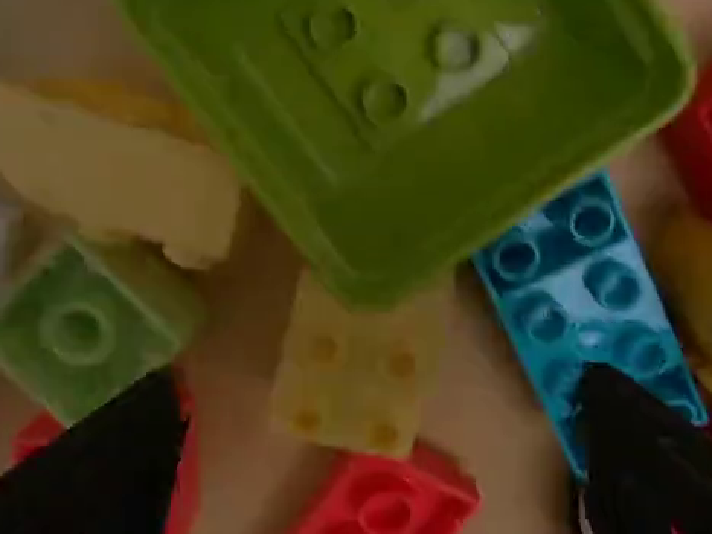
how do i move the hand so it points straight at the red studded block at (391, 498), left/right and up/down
0.2 centimetres to the right, 5.8 centimetres down
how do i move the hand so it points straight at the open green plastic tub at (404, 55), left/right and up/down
0.4 centimetres to the right, 4.5 centimetres up
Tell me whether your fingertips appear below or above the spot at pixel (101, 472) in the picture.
Above
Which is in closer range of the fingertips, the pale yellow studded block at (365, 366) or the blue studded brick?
The pale yellow studded block
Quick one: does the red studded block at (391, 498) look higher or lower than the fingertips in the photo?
Lower
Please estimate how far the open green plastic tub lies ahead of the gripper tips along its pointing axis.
3.8 centimetres
